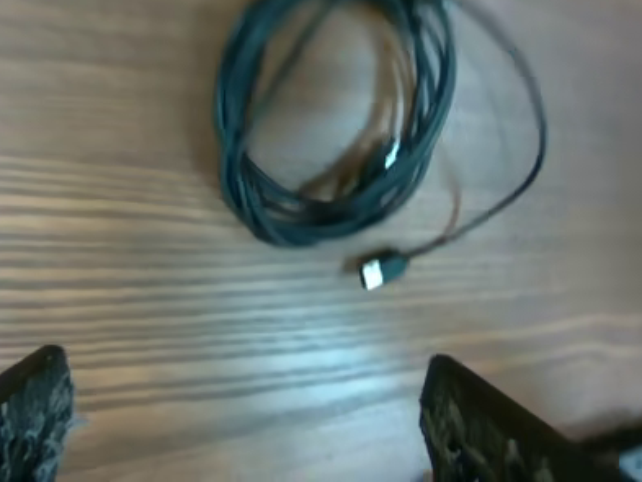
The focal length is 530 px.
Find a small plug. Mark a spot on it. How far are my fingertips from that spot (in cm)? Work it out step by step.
Where the fingertips would meet: pixel (249, 376), depth ~ 9.5 cm
Small plug: pixel (381, 268), depth ~ 29.3 cm
Ahead = object depth - fingertip depth = 29.3 - 9.5 = 19.8 cm
Right of the fingertips ~ 7.1 cm
Down from the fingertips ~ 1.0 cm
Total distance = sqrt(ahead**2 + right**2 + down**2) = sqrt(19.8**2 + 7.1**2 + 1.0**2) = 21.1 cm
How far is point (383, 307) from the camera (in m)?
0.31
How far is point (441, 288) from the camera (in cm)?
32.7
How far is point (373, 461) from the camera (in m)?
0.34
